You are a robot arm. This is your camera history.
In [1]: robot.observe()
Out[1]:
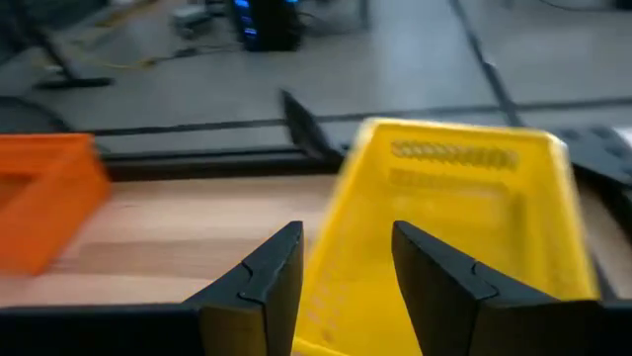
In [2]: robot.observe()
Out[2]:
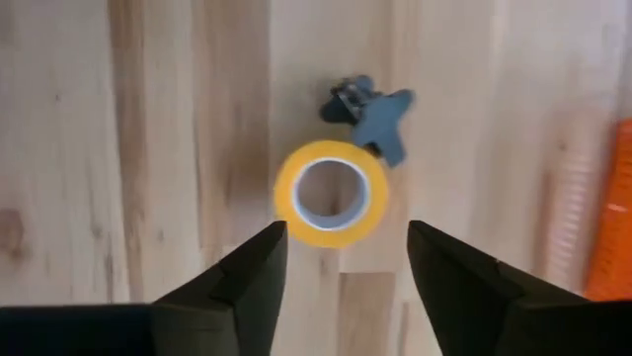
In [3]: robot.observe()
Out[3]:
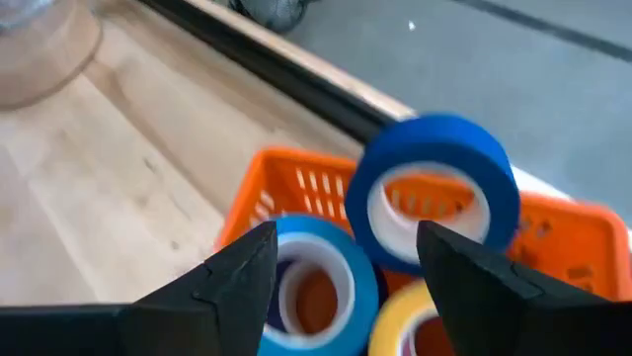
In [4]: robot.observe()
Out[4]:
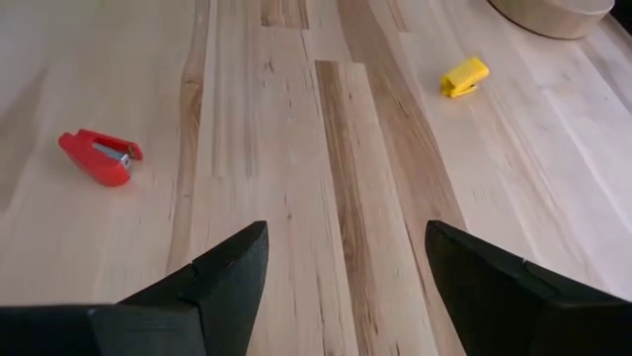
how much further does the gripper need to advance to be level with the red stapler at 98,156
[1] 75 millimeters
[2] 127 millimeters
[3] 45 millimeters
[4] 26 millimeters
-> [1]
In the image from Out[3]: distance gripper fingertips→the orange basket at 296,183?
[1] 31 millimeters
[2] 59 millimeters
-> [2]
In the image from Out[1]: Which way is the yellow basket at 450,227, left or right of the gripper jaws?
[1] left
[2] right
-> [2]
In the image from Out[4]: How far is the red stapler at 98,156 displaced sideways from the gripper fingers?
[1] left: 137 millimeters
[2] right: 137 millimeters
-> [1]
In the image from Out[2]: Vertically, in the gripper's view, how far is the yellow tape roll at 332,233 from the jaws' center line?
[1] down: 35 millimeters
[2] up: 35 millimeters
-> [1]
